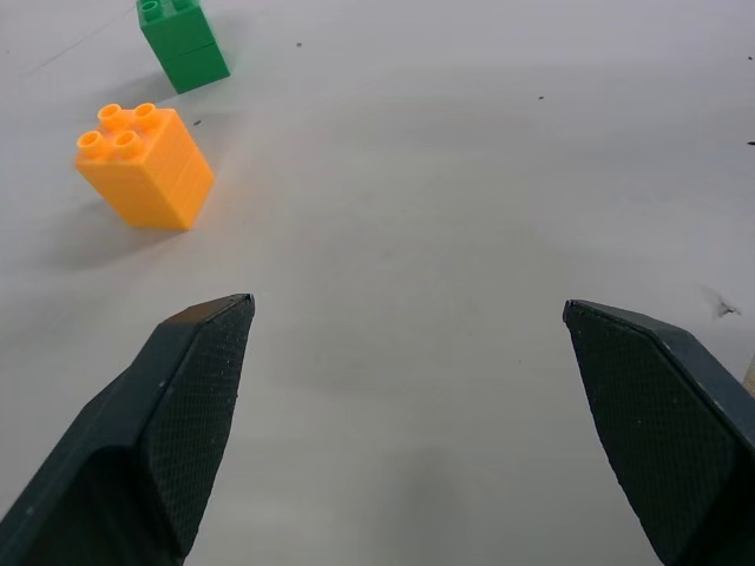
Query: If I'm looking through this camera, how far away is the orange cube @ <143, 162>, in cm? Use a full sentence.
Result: From the lens, the orange cube @ <143, 162> is about 17.9 cm away.
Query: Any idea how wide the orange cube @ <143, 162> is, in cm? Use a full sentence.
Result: To fit around the orange cube @ <143, 162>, the fingers should spread 5.7 cm.
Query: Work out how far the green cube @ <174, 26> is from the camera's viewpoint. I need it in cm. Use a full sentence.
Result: The green cube @ <174, 26> sits 24.2 cm from the camera.
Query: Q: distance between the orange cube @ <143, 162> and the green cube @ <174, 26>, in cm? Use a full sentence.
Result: Between the orange cube @ <143, 162> and the green cube @ <174, 26>, the distance is 11.0 cm.
